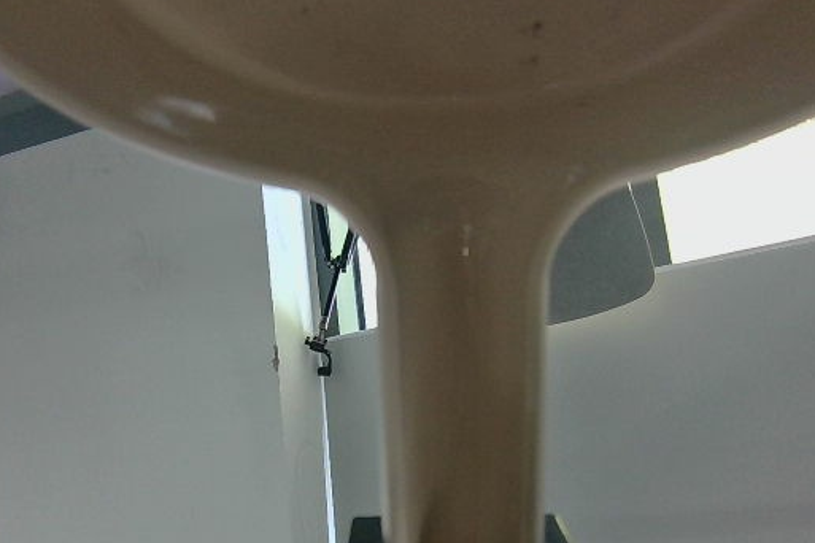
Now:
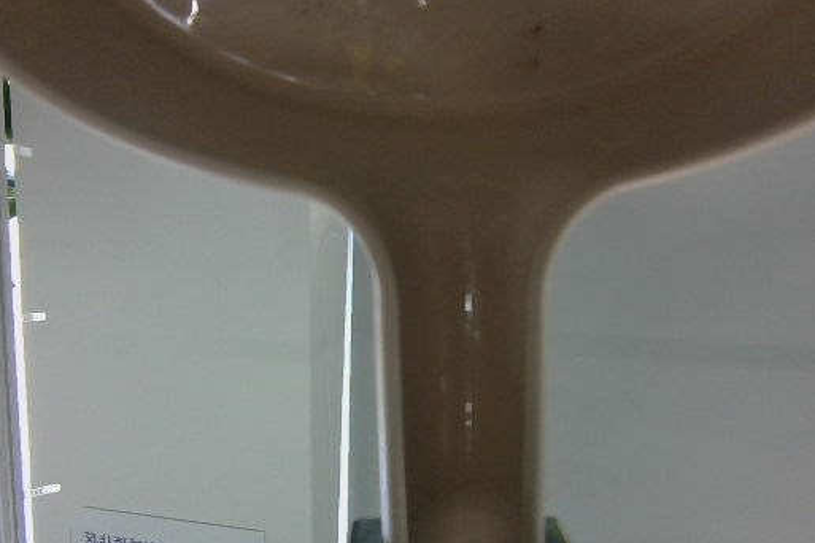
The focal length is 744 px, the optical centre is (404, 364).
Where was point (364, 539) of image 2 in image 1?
on the gripper
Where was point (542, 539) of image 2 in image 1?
on the gripper
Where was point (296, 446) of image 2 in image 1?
out of view
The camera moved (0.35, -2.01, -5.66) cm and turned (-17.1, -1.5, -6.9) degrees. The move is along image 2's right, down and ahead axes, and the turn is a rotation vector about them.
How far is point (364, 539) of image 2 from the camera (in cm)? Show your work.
In image 1: it moves with the camera, so can't triangulate
Depth by eye ≈ 13.9 cm
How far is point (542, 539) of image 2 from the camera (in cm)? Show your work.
In image 1: it moves with the camera, so can't triangulate
Depth by eye ≈ 13.2 cm
